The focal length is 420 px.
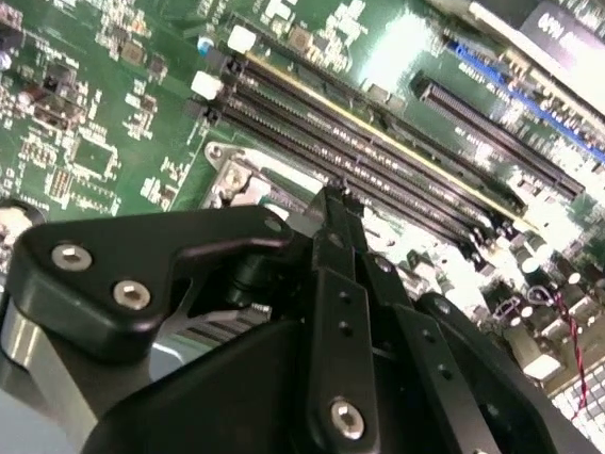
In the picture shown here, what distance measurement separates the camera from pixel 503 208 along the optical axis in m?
0.16

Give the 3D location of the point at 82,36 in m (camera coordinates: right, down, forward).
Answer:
(-0.082, -0.071, 0.158)

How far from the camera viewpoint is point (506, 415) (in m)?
0.09

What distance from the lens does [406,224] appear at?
205 millimetres

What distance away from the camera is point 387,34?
0.16 metres

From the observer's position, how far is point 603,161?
6.94 inches

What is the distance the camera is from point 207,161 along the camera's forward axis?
0.18 meters

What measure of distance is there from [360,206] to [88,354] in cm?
10.8

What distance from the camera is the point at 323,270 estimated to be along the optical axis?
0.10m

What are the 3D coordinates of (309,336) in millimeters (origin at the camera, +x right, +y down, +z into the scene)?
(1, 21, 80)

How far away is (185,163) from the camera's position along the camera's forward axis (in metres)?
0.19

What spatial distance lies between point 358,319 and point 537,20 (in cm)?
7.7

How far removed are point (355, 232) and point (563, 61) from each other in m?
0.07

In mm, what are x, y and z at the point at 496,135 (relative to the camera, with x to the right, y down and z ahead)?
(79, -37, 171)

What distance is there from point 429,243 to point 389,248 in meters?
0.02

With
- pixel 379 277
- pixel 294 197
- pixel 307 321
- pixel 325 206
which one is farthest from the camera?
pixel 294 197

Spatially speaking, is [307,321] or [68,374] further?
[307,321]

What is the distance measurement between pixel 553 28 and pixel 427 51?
72mm

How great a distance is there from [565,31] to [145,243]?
0.337 ft

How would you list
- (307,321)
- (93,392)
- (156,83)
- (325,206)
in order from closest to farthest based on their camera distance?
1. (93,392)
2. (307,321)
3. (325,206)
4. (156,83)

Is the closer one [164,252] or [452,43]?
[164,252]

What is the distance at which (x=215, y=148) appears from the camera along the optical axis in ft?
0.60

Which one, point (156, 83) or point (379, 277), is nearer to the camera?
point (379, 277)
